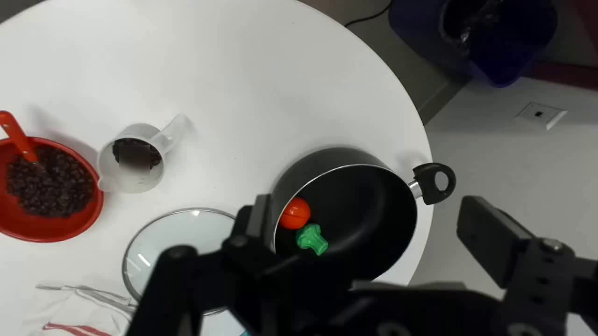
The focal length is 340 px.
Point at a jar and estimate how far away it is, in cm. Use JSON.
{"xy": [133, 181], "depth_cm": 49.5}
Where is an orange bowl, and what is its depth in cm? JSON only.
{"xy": [52, 233], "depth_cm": 50.8}
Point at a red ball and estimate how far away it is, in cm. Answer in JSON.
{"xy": [295, 213], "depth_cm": 57.8}
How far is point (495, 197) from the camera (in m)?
0.90
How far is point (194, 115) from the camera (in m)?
0.53
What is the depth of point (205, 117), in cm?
53.0
